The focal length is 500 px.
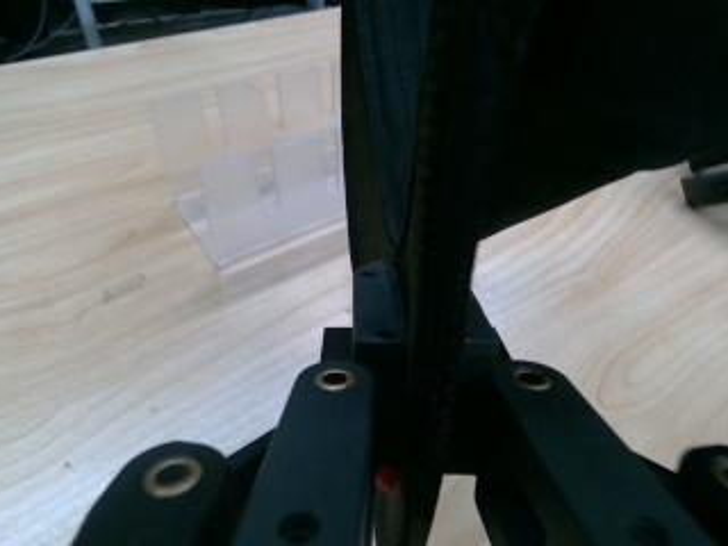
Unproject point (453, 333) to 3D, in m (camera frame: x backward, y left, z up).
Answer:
(-0.065, -0.012, -0.008)

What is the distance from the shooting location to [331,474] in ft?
0.181

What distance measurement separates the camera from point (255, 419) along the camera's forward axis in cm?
27.5

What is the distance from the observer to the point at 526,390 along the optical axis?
0.238 feet

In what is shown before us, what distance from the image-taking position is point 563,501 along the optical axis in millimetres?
53

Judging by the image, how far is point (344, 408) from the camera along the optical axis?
0.067m

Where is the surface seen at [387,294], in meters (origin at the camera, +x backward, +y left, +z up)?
(-0.096, -0.005, -0.004)

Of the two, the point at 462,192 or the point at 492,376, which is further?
the point at 492,376

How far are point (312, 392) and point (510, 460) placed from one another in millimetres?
29

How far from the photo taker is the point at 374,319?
87 millimetres

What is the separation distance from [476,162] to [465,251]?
11 millimetres

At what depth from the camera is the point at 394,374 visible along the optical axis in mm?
82

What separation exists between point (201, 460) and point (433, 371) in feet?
0.104

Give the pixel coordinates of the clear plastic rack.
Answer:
(253, 171)

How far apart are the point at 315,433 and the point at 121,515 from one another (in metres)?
0.023

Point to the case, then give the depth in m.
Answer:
[465,126], 0.052 m

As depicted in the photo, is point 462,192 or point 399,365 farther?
point 399,365

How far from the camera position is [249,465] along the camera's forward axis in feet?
0.215
